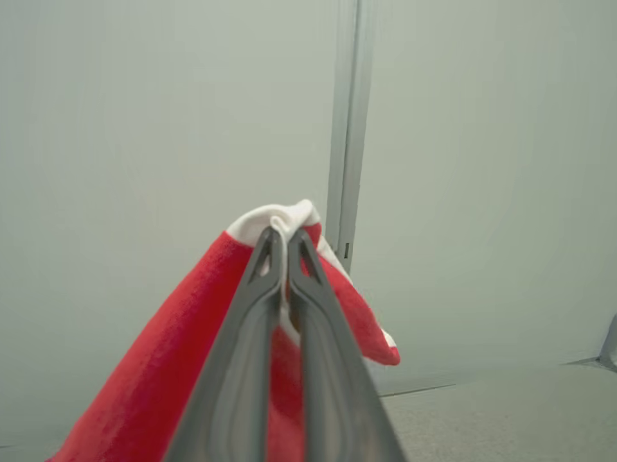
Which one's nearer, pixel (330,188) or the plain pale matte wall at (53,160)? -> The plain pale matte wall at (53,160).
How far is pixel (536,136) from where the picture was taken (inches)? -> 29.8 in.
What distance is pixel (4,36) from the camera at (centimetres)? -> 37.3 cm.
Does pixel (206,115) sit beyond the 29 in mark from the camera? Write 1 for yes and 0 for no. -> 0
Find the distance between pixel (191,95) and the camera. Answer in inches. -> 19.0 in.
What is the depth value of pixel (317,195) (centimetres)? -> 60.3 cm.
